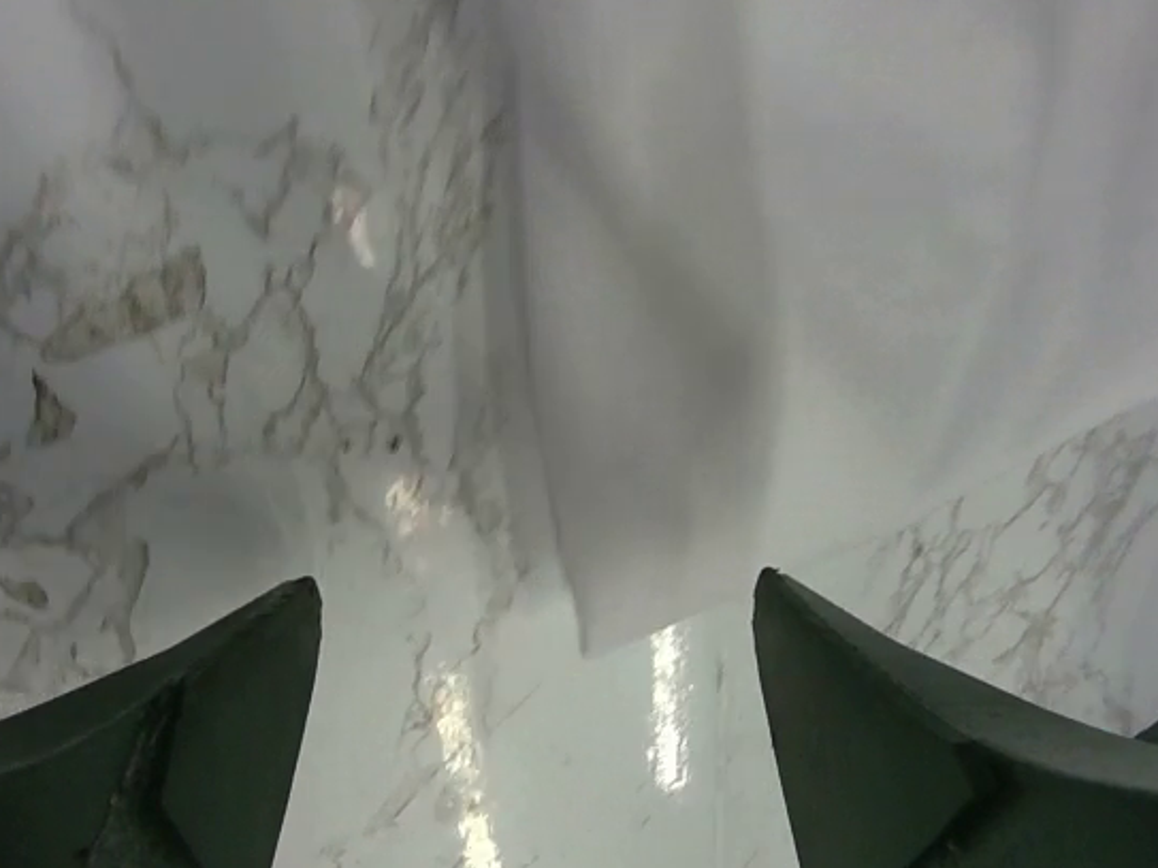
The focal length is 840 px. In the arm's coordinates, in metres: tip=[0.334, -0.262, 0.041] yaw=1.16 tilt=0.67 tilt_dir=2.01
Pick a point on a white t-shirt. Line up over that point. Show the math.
White t-shirt: at (809, 254)
Spot straight below the gripper: (469, 535)
Offset right in the image ≈ 0.078 m
Offset up in the image ≈ 0.053 m
Image right, in the arm's axes = (cos(yaw), sin(yaw)) = (cos(1.16), sin(1.16)) = (0.399, 0.917)
Image up, in the arm's axes = (-sin(yaw), cos(yaw)) = (-0.917, 0.399)
Move = offset right × image right + offset up × image up = 0.078 × (0.399, 0.917) + 0.053 × (-0.917, 0.399) = (-0.017, 0.093) m
New position = tip + move = (0.334, -0.262) + (-0.017, 0.093) = (0.317, -0.169) m
Length of the move = √((-0.017)² + 0.093²) = 0.095 m
Lined up to begin with (within 0.02 m)? 0.095 ≥ 0.02, so no
